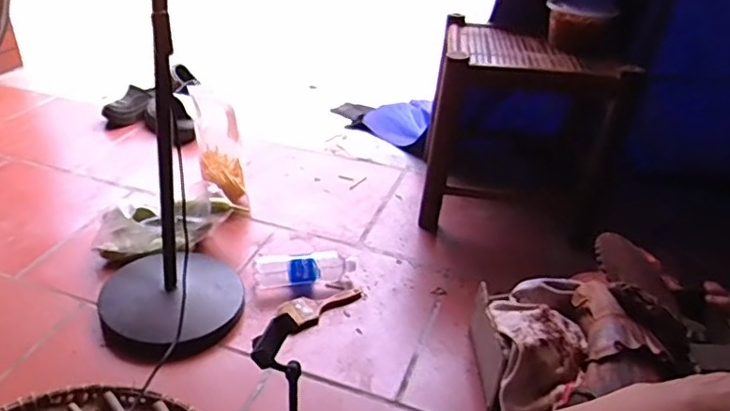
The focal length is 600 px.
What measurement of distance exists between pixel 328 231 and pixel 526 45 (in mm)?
606

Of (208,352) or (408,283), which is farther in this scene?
(408,283)

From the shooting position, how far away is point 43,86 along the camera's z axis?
214.7 centimetres

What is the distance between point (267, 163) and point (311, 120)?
1.749ft

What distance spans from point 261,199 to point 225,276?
0.406 m

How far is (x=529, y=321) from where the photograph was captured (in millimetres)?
909

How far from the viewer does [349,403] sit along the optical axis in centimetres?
94.3

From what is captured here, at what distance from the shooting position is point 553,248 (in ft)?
4.707

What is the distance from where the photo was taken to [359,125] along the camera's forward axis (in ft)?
6.155

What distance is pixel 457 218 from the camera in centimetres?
147.0

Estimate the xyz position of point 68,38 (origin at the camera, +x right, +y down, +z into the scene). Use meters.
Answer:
(-1.267, -0.711, 2.471)

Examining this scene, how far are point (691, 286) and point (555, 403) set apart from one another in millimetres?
389

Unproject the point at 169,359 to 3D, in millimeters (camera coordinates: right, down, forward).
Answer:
(-343, 270, 991)

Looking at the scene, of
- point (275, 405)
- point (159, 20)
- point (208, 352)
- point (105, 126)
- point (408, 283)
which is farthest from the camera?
point (105, 126)

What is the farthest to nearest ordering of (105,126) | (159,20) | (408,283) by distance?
(105,126)
(408,283)
(159,20)

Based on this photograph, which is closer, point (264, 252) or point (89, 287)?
point (89, 287)

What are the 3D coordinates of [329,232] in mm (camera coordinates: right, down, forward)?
(-86, 64, 1384)

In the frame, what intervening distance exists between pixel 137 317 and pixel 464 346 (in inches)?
23.23

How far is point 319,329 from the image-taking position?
42.83 inches

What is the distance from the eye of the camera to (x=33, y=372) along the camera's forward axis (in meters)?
0.931

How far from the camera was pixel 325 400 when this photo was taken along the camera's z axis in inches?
37.02

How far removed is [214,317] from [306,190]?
0.576 m

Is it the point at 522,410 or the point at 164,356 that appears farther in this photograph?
the point at 164,356
